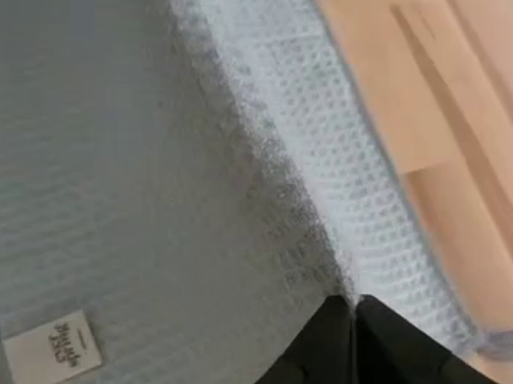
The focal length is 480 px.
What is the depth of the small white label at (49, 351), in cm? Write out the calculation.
Real size ≈ 2.4 cm
Edge pixels: (39, 326), (62, 381)
Size in the image = sqrt((62 - 39)^2 + (381 - 326)^2) = 60 px
Distance from the camera = focal length * real size / size in the image = 480 * 2.4 / 60 = 19.2 cm
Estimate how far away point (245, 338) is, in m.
0.206
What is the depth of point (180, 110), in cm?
23.6
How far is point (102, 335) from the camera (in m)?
0.196
